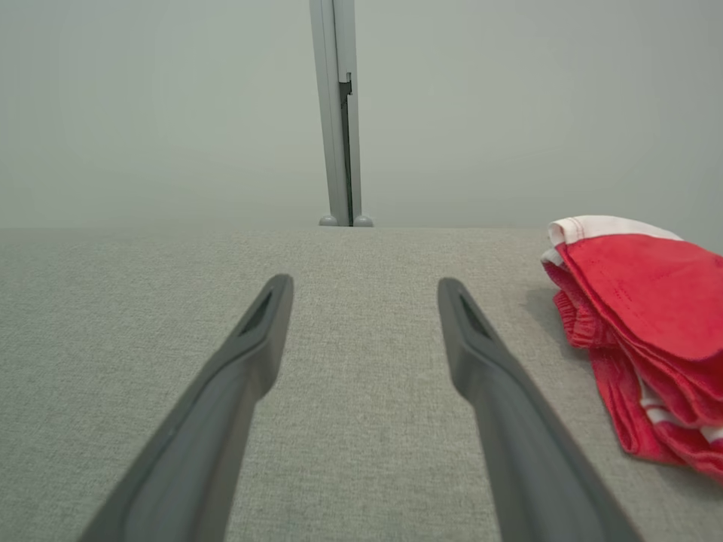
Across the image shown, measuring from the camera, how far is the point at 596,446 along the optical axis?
19.5 cm

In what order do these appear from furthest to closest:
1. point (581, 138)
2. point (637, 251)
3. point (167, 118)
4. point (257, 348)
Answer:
point (167, 118) > point (581, 138) > point (637, 251) > point (257, 348)

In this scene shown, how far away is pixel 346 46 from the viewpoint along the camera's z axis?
23.00 inches

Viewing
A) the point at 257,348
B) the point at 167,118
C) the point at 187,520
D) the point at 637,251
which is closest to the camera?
the point at 187,520

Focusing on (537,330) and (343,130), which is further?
(343,130)

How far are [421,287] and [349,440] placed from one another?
15.1cm

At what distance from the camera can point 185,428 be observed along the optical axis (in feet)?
0.206

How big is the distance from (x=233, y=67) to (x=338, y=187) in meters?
0.269

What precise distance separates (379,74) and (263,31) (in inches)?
7.95

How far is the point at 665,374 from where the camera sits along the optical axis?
184 mm

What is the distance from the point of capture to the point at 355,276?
0.336 metres

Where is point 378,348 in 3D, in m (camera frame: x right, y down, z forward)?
(0.012, 0.054, 0.257)

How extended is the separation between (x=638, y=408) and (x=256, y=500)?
20.9 centimetres

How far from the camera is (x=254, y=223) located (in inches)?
30.42

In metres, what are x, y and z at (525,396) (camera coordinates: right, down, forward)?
(0.031, 0.024, 0.070)

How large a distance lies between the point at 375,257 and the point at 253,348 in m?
0.292

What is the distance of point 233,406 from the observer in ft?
0.226

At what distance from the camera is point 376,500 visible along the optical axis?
0.178 metres

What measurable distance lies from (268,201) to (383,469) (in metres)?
0.638

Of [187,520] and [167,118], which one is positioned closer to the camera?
[187,520]

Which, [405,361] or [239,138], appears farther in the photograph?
[239,138]

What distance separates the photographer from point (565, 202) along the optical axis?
65.7 cm

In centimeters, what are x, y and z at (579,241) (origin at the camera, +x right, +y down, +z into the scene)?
(14.8, -2.0, 24.4)
